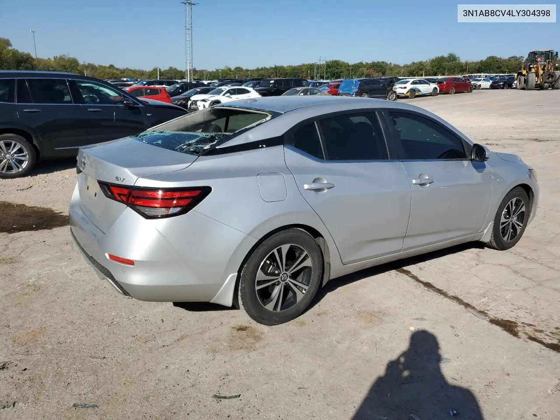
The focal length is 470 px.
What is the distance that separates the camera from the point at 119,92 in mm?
9102

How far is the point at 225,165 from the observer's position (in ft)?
10.3

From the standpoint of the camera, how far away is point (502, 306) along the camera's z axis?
3.88 m

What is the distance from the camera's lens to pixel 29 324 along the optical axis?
3.49 metres

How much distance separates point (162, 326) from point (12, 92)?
6426mm

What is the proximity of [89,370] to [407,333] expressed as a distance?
2.18 meters

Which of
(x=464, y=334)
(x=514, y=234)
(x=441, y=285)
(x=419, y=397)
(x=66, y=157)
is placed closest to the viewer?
(x=419, y=397)

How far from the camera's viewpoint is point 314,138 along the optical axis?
3.64 m

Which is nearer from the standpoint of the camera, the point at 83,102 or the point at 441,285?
the point at 441,285

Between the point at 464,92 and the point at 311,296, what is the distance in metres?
45.0

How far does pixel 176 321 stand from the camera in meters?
3.59

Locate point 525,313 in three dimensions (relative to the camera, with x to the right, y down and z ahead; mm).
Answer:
(1943, 823, 3752)

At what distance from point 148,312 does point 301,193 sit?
1549mm

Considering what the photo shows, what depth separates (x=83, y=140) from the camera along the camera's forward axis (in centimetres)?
859

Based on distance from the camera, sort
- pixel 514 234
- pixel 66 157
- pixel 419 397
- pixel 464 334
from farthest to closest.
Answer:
pixel 66 157 > pixel 514 234 > pixel 464 334 > pixel 419 397

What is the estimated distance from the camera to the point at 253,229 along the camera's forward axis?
3125 mm

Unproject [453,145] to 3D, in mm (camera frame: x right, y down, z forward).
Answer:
(1646, -610, 4504)

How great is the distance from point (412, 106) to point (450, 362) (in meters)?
2.30

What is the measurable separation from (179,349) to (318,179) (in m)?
1.54

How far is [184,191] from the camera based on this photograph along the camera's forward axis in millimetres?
2941

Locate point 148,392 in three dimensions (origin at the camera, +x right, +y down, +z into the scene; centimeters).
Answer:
(-77, 108, 279)

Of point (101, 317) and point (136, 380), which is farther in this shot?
point (101, 317)
